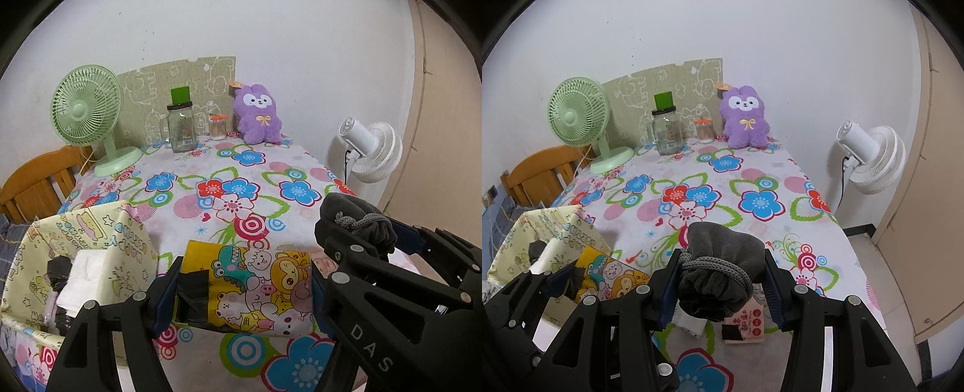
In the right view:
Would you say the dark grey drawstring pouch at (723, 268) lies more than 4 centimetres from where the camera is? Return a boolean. true
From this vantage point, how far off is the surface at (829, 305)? 6.6 centimetres
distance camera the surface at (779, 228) 27.3 centimetres
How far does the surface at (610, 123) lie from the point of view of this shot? 56.4 centimetres
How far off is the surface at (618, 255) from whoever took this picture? 25.0 centimetres
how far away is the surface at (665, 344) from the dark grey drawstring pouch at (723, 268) 15.0 centimetres
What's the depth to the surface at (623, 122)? 57.3 centimetres
